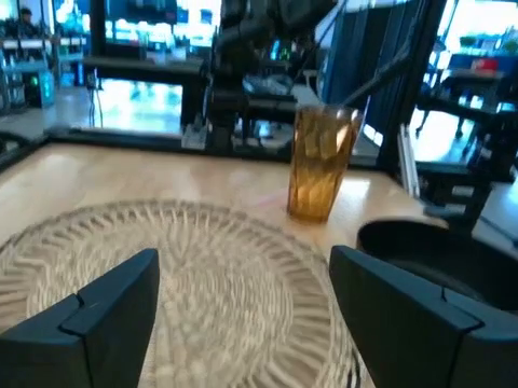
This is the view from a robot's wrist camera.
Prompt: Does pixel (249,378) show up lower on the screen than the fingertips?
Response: yes

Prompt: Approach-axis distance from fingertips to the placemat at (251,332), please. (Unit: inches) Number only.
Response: 5.7

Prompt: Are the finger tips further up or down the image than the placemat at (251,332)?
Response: up

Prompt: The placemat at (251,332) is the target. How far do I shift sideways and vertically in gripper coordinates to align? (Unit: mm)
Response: right: 25, then down: 155

